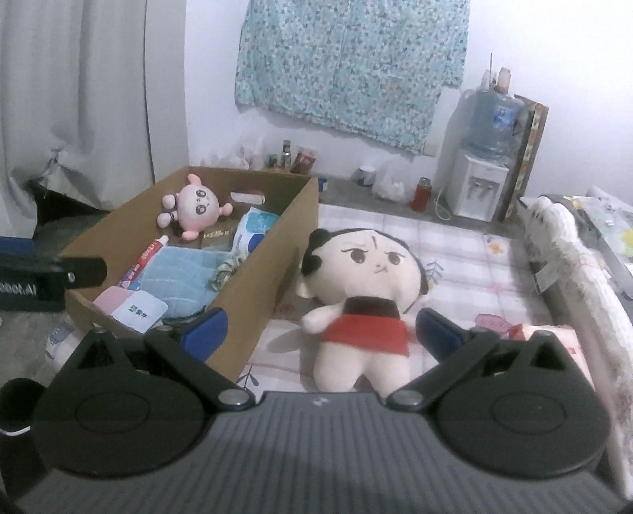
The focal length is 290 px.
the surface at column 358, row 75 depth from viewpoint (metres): 1.45
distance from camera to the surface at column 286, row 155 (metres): 1.78
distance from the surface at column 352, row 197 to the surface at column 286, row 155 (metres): 0.51
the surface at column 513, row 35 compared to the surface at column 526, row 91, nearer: surface at column 513, row 35
